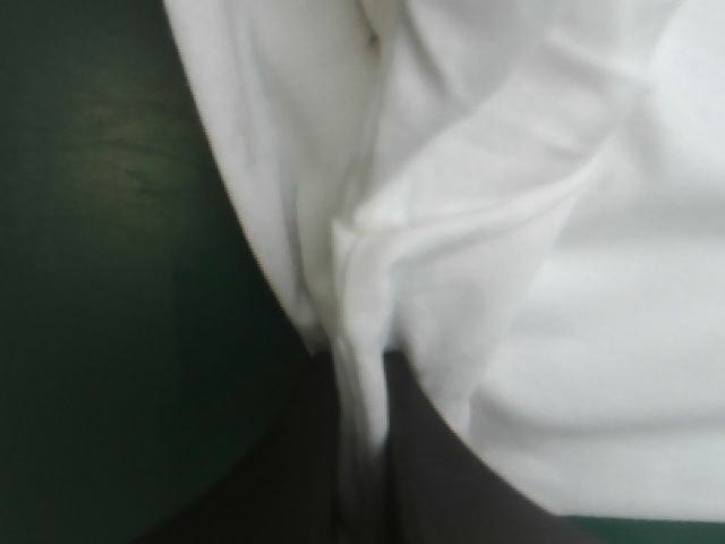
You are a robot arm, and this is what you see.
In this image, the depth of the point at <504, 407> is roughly 11cm.
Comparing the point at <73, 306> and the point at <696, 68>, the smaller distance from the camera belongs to the point at <696, 68>.
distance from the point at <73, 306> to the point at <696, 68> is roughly 12cm
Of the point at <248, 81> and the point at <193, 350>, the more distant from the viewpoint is the point at <193, 350>.
